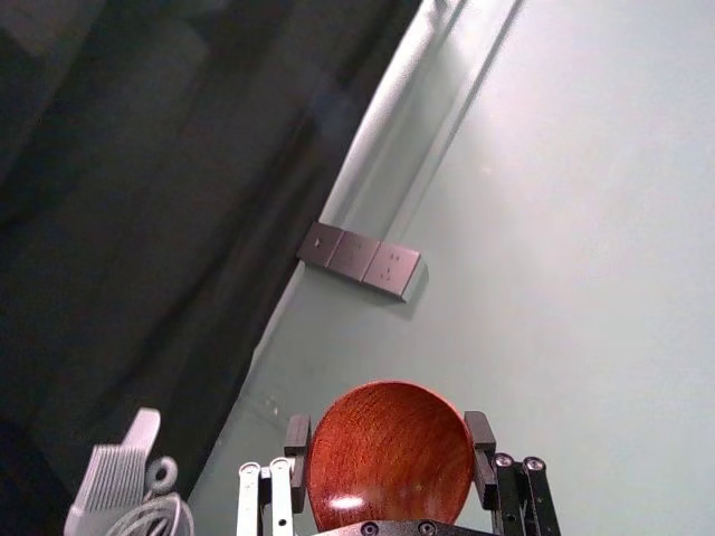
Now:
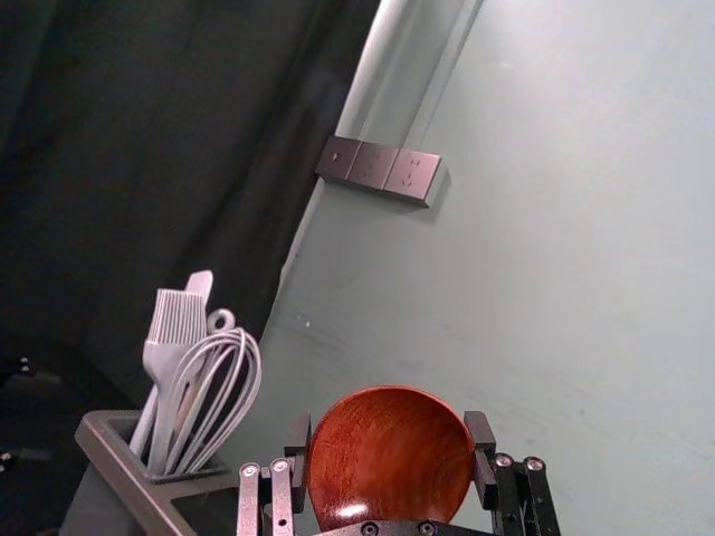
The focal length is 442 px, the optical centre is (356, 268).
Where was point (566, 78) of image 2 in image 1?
[543, 190]
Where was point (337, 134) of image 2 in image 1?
[321, 221]
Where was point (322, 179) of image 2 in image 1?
[303, 262]
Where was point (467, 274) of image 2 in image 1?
[440, 375]
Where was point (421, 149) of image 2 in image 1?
[401, 245]
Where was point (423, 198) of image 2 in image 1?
[401, 293]
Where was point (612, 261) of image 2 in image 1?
[584, 377]
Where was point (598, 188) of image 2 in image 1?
[571, 300]
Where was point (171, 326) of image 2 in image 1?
[102, 490]
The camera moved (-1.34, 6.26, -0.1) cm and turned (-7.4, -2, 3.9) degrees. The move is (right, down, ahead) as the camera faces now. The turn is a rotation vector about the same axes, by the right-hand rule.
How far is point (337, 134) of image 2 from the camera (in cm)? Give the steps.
In image 1: (321, 221)
Lens distortion: small
Without the rotation = (321, 221) rotated by (7.4, 2, -3.9) degrees = (331, 164)
Disparity in y = 164 - 134 = 30 px
Pixels from centre = 164 - 268 = -104 px
Depth = (focal length · move down - pixels from centre · move ahead) / disparity = (442 · 6.26 - (-104) · (-0.1)) / 30 = (2766.92 - 10.4) / 30 = 2756.52 / 30 = 91.9 cm
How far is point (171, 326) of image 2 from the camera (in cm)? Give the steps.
In image 1: (102, 490)
Lens distortion: small
Without the rotation = (102, 490) rotated by (7.4, 2, -3.9) degrees = (148, 434)
Disparity in y = 434 - 326 = 108 px
Pixels from centre = 434 - 268 = 166 px
Depth = (focal length · move down - pixels from centre · move ahead) / disparity = (442 · 6.26 - 166 · (-0.1)) / 108 = (2766.92 - (-16.6)) / 108 = 2783.52 / 108 = 25.8 cm
